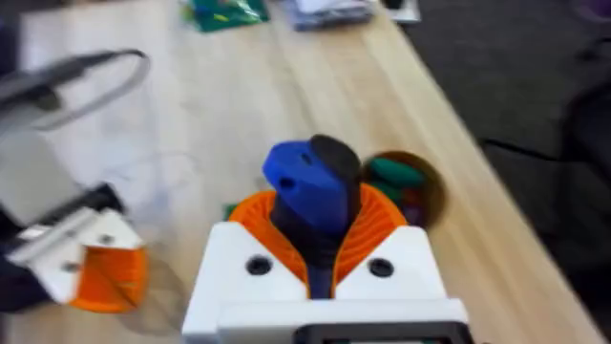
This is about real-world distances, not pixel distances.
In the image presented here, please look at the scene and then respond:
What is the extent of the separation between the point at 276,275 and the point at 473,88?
1.811m

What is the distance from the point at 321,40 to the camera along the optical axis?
2.446 feet

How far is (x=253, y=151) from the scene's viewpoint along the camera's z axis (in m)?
0.609

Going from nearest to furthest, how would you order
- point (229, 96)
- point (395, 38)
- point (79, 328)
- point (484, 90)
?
point (79, 328) < point (229, 96) < point (395, 38) < point (484, 90)

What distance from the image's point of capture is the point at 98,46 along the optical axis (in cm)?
70.6

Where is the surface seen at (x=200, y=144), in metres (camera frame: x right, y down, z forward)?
(-0.191, -0.039, 0.609)

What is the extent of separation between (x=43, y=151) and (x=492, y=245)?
1.997 feet

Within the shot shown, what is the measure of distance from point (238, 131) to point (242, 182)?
0.101 metres

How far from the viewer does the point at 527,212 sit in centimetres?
141.0

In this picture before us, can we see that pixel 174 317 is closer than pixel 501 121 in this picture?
Yes

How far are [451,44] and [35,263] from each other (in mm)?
1944

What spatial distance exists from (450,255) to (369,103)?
0.306m

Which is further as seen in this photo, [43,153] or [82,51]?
[82,51]

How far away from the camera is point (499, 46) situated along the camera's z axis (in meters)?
1.836

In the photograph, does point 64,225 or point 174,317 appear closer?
point 64,225

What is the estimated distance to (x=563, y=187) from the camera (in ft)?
4.792

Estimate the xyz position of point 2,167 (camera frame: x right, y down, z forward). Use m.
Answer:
(-0.273, 0.000, 0.310)

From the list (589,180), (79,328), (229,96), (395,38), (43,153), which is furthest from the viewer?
(589,180)

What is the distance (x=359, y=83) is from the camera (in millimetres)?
692

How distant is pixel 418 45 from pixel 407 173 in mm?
1525

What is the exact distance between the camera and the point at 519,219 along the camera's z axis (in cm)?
58.0

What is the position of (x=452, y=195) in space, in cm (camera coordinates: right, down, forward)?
(24.1, 4.8, 59.2)

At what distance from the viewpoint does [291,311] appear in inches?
4.14
